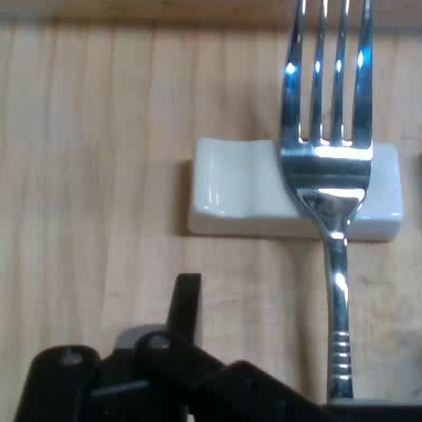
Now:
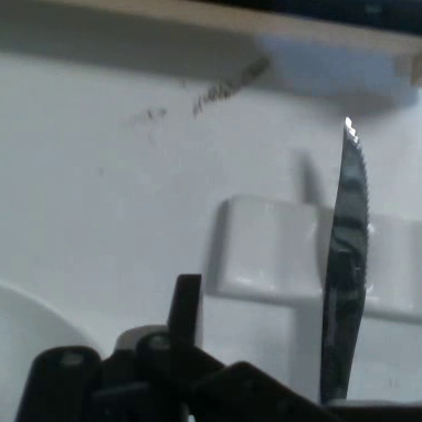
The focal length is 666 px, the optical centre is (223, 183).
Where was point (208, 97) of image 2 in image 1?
out of view
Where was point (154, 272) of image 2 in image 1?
out of view
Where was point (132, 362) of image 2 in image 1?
on the gripper
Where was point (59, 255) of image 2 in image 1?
out of view
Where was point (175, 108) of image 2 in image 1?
out of view
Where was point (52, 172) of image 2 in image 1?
out of view
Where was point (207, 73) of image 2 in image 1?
out of view
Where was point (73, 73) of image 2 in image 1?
out of view
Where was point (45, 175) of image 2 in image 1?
out of view
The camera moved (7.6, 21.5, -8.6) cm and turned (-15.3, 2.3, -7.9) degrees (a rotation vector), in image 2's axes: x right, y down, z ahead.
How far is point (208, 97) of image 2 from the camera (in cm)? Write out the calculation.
In image 1: out of view, so can't triangulate
Estimated depth ≈ 30.2 cm
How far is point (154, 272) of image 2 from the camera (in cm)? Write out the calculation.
In image 1: out of view, so can't triangulate
Estimated depth ≈ 28.1 cm
